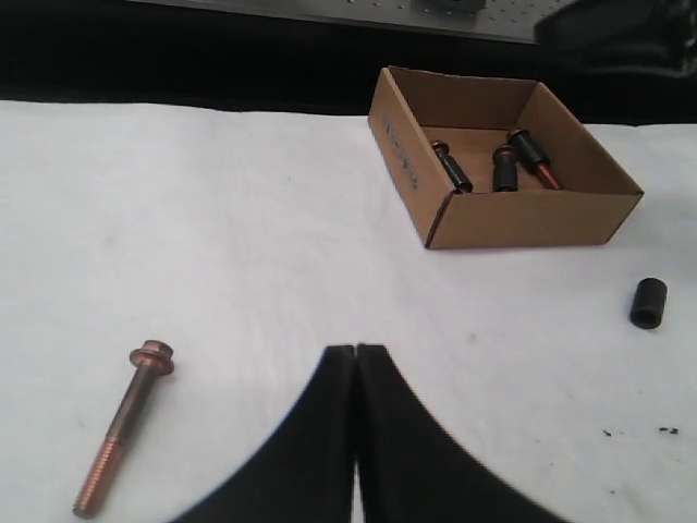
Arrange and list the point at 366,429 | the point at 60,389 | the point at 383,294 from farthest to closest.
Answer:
the point at 383,294, the point at 60,389, the point at 366,429

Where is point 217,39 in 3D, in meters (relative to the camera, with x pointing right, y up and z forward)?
(-0.109, 0.164, 0.447)

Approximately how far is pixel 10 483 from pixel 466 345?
0.23 m

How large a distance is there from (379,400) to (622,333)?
1.010 ft

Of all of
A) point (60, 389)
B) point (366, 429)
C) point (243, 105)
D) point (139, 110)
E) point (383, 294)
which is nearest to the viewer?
point (366, 429)

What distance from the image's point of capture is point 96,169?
0.35 meters

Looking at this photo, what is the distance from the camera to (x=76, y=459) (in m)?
0.23

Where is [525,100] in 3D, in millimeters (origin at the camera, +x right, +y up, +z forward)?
(159, 124, 486)

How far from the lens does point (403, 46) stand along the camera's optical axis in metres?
0.49

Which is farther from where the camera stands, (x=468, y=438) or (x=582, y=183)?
(x=582, y=183)

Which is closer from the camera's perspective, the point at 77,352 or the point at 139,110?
the point at 77,352

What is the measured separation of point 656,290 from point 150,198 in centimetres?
33.4

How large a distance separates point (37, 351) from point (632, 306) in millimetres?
346

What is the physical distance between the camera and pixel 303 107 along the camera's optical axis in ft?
1.57

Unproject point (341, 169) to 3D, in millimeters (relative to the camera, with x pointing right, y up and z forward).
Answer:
(-6, 53, 410)

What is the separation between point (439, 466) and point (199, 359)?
21.9cm

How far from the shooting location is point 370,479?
87 mm

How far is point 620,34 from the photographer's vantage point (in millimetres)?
307

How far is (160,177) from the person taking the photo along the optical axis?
1.183 feet

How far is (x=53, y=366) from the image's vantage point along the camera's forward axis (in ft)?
0.82

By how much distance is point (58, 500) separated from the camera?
0.698 feet

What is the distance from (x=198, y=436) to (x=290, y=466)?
19.0cm

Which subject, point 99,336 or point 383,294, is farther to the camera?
point 383,294
